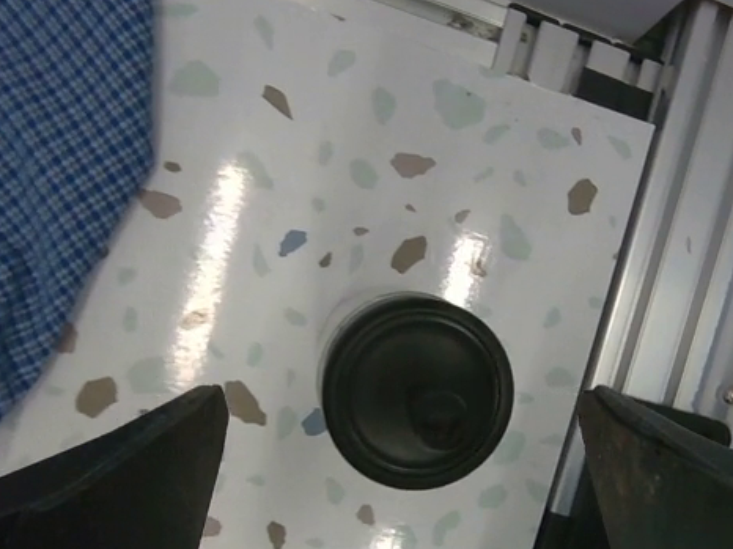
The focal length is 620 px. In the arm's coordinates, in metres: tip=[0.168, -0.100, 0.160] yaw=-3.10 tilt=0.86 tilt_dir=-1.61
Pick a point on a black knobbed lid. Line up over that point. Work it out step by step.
Black knobbed lid: pixel (417, 383)
Spot straight below the gripper: (389, 384)
Gap right in the image ≈ 0.008 m
Gap up in the image ≈ 0.001 m
Image right, in the arm's axes = (cos(yaw), sin(yaw)) = (cos(-3.10), sin(-3.10)) = (-0.999, -0.042)
Image up, in the arm's axes = (-sin(yaw), cos(yaw)) = (0.042, -0.999)
Move = gap right × image right + gap up × image up = 0.008 × (-0.999, -0.042) + 0.001 × (0.042, -0.999) = (-0.008, -0.001) m
New position = tip + move = (0.168, -0.100) + (-0.008, -0.001) = (0.160, -0.101) m
Length of the move = √((-0.008)² + (-0.001)²) = 0.008 m
Lined up before the move (within 0.02 m)? 0.008 < 0.02, so yes
